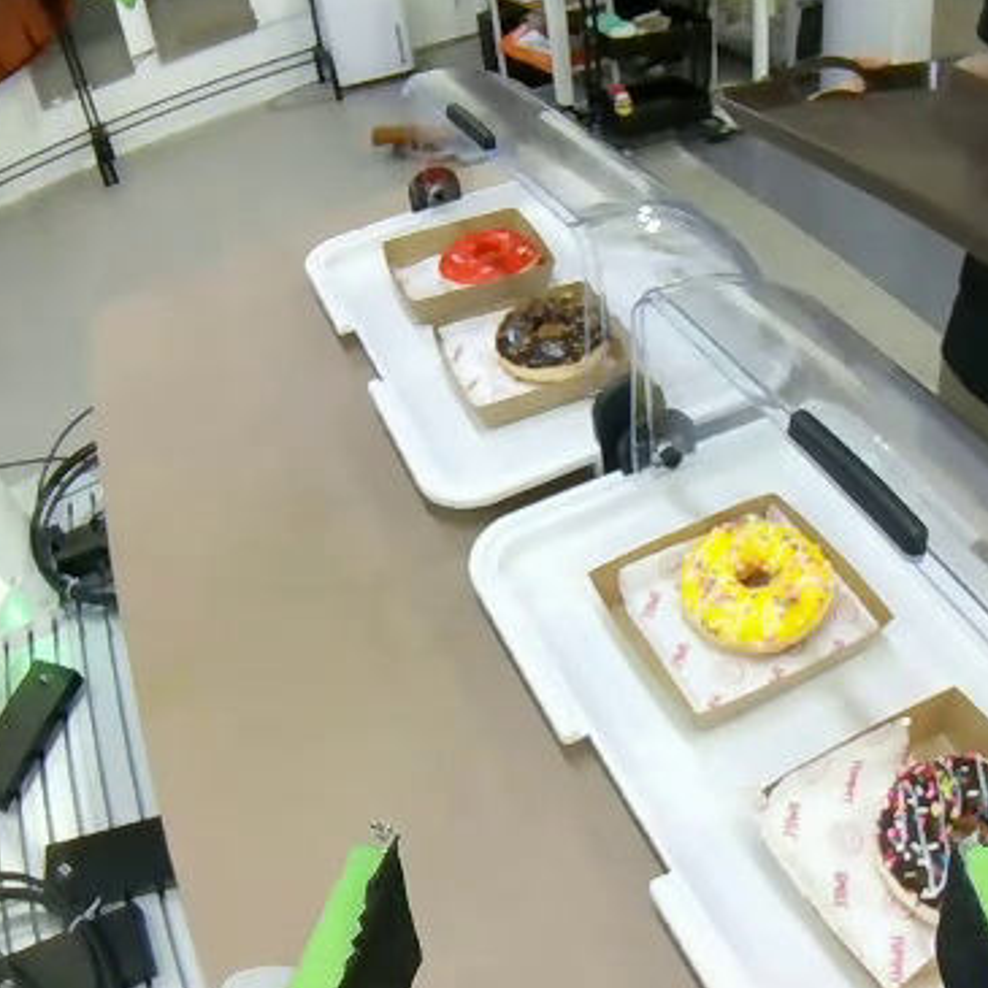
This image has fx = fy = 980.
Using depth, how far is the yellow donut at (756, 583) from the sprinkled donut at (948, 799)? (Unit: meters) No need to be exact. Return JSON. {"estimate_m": 0.19}
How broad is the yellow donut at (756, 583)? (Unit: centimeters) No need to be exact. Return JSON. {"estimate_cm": 9}
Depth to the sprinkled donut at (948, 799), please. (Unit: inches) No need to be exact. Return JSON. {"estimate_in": 19}
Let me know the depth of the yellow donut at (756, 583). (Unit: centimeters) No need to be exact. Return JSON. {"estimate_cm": 62}
